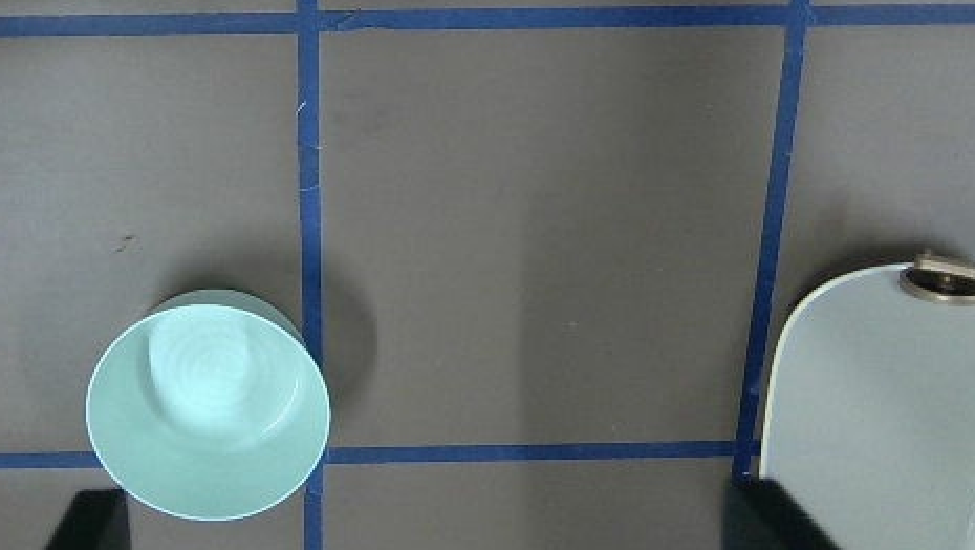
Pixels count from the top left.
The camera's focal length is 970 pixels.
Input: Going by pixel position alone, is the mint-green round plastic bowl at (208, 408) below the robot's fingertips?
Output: no
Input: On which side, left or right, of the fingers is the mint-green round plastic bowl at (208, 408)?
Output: left
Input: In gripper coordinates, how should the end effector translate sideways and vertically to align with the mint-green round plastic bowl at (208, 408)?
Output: left: 9.0 cm; down: 11.4 cm
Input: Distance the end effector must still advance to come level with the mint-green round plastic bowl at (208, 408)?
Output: 35.1 cm
